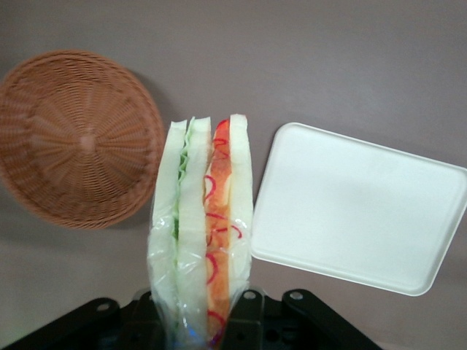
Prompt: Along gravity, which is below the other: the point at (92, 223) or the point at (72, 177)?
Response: The point at (72, 177)

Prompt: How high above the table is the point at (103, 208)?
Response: 3.0 centimetres

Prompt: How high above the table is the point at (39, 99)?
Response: 1.9 centimetres

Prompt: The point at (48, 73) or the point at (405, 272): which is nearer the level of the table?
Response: The point at (405, 272)

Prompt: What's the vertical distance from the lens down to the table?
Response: 51.6 centimetres

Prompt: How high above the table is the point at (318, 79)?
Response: 0.0 centimetres

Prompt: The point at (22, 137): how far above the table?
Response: 2.2 centimetres

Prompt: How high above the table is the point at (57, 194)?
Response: 2.0 centimetres

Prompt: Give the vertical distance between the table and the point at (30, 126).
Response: 1.7 centimetres

